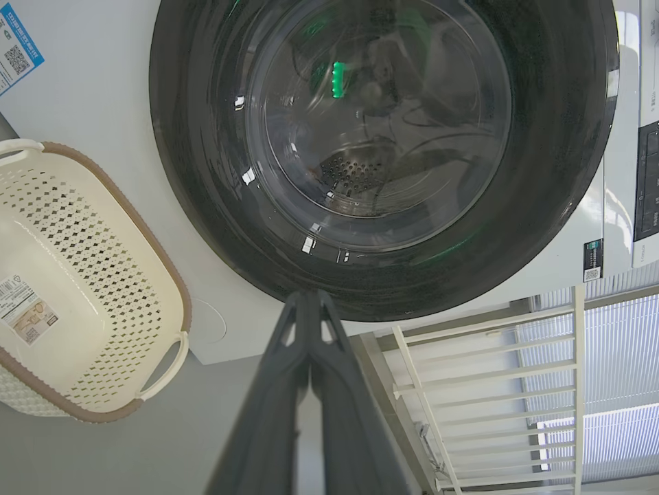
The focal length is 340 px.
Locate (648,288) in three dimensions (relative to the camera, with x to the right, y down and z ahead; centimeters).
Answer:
(114.1, 14.6, 120.7)

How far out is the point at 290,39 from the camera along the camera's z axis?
338mm

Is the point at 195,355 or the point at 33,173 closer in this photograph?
the point at 33,173

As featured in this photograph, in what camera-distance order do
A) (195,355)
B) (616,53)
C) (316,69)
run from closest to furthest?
1. (616,53)
2. (316,69)
3. (195,355)

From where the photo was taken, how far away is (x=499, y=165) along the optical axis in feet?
1.19

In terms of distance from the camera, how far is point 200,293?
1.690ft

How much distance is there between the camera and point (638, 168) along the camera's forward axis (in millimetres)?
362

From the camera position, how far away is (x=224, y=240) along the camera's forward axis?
16.14 inches

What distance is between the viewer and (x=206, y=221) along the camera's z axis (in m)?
0.40

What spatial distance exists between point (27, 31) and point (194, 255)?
0.32 m

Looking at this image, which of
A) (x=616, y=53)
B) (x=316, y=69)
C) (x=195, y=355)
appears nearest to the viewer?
(x=616, y=53)

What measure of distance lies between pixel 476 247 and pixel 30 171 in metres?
0.51

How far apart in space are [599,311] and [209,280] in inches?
56.03

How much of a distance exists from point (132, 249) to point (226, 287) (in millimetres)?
138

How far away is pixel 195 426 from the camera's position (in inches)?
23.01

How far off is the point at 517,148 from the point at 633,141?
0.411 feet

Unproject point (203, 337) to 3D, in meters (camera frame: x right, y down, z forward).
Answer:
(-0.215, 0.155, 0.571)

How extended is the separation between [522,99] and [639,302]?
1351 mm

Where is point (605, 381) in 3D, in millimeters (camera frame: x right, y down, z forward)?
(1168, 570, 1441)

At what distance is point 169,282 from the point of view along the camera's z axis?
0.47 metres

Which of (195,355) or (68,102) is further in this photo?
(195,355)

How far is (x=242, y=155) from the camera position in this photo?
379mm
